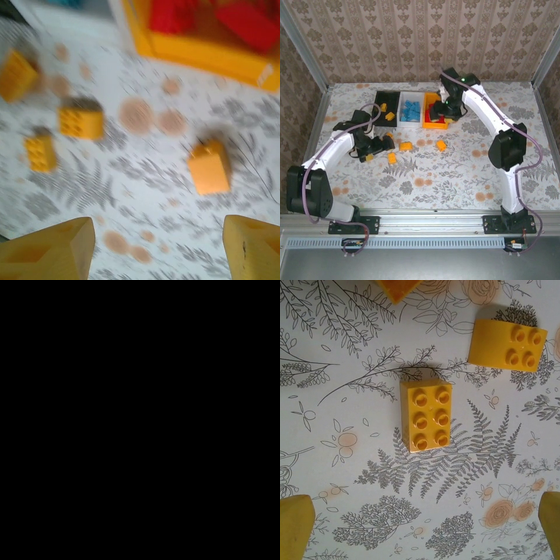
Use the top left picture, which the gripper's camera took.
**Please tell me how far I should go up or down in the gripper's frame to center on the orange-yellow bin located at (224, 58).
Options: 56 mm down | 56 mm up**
56 mm up

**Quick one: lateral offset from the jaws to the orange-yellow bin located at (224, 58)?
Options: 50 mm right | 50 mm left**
50 mm right

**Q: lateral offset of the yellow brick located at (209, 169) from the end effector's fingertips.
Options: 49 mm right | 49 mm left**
49 mm right

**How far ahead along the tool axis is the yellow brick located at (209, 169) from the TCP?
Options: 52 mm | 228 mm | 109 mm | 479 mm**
109 mm

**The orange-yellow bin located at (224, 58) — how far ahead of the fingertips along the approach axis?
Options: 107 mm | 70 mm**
107 mm

